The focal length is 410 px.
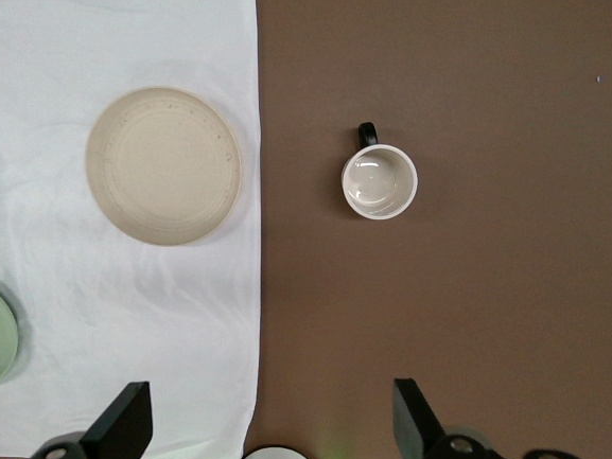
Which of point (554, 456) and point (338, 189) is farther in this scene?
point (338, 189)

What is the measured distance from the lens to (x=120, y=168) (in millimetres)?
600

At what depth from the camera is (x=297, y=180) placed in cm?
61.1

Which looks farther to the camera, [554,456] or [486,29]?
[486,29]

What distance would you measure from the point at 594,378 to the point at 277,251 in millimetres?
551

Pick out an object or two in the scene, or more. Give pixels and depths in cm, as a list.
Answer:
- mug (381, 182): 60.4 cm
- gray plate (164, 165): 59.9 cm

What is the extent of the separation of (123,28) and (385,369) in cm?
64.4

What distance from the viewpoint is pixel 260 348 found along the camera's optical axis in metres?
0.659

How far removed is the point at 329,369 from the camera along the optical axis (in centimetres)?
66.3

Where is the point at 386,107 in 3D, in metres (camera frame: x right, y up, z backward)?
(0.115, 0.174, -0.590)

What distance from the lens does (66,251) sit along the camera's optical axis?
0.630 m

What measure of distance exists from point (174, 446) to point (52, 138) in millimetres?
538

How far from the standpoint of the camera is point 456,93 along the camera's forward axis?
58.5cm

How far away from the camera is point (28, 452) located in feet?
2.280

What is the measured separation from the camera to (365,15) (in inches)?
22.39

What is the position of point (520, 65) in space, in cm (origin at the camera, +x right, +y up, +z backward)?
(29.8, 22.9, -57.6)

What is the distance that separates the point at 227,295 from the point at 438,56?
465 mm

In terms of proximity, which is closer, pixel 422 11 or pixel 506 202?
pixel 422 11
